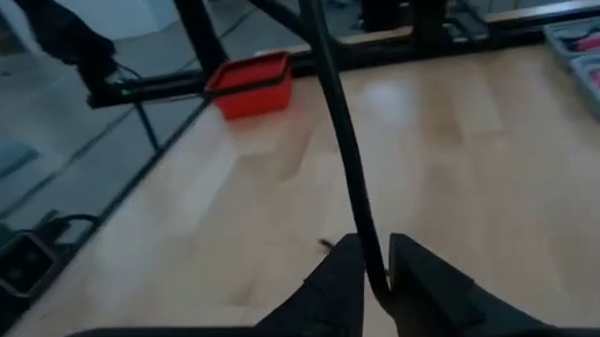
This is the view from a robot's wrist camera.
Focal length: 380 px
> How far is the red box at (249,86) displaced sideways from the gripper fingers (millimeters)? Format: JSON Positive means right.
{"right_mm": -136}
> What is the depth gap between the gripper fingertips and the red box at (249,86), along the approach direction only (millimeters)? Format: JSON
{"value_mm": 428}
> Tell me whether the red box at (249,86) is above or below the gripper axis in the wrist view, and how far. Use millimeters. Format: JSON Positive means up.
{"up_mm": 3}
